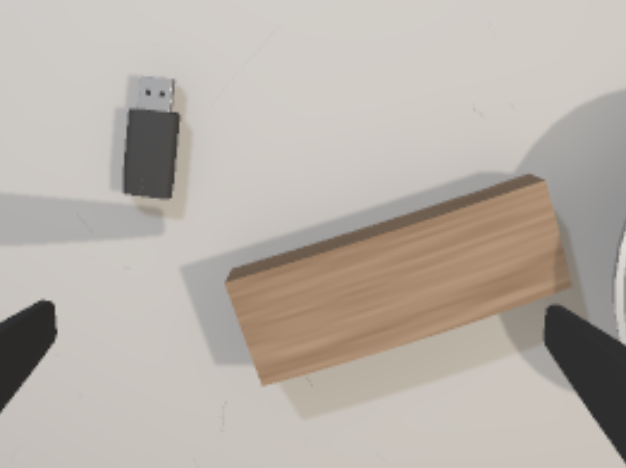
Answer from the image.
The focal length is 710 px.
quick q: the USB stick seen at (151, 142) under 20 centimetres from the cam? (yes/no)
no

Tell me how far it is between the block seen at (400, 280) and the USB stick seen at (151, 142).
9.9 centimetres

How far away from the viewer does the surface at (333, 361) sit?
24.8 centimetres

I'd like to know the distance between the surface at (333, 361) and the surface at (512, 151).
10.0 centimetres

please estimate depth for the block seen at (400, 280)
24.2 centimetres

